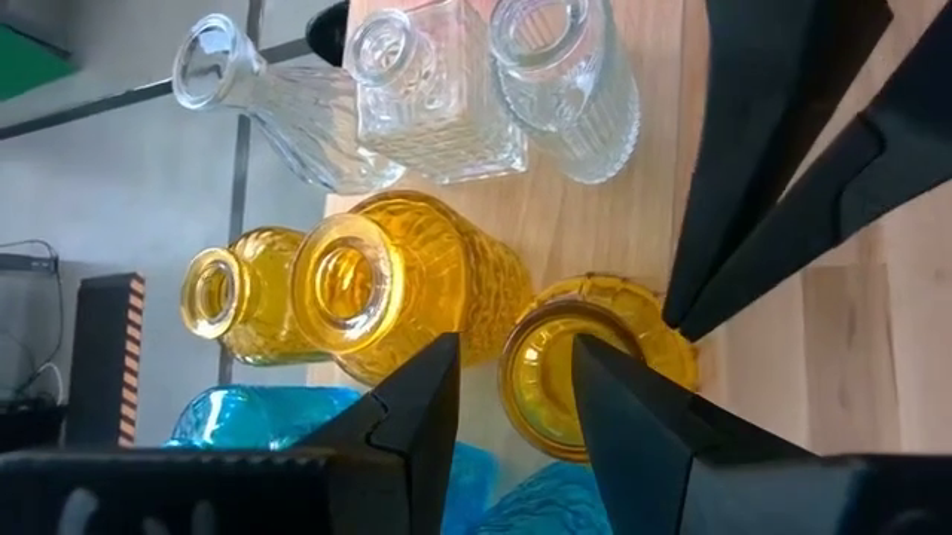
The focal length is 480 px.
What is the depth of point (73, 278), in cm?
223.9
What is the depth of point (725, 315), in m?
0.096
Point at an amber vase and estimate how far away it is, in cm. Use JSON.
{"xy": [235, 303], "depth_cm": 17.8}
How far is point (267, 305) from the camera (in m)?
0.186
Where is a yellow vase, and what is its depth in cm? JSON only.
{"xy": [405, 277], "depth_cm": 14.5}
